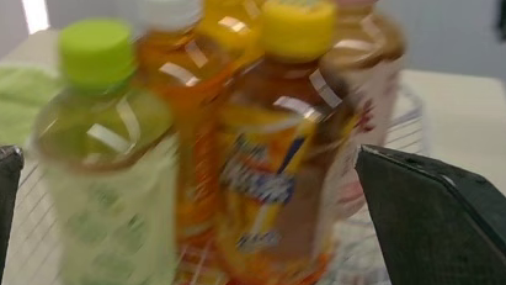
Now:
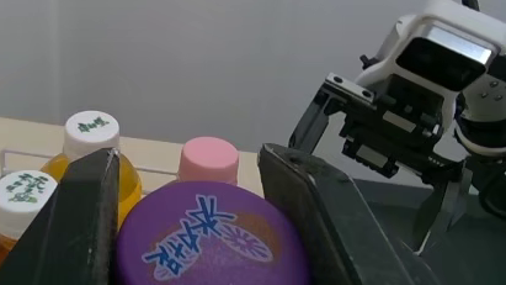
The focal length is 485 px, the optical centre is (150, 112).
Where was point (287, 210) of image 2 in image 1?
on the gripper
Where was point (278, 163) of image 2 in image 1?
on the gripper
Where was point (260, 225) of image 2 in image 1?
on the gripper
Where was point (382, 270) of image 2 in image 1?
on the gripper
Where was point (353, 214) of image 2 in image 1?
on the gripper
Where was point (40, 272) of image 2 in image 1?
on the gripper
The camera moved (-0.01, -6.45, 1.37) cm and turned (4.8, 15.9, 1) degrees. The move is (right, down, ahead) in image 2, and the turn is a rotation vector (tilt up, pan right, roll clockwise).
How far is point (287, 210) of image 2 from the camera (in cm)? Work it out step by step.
In image 1: it moves with the camera, so can't triangulate
Depth by eye: about 8.4 cm
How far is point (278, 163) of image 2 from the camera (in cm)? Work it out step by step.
In image 1: it moves with the camera, so can't triangulate
Depth by eye: about 8.8 cm
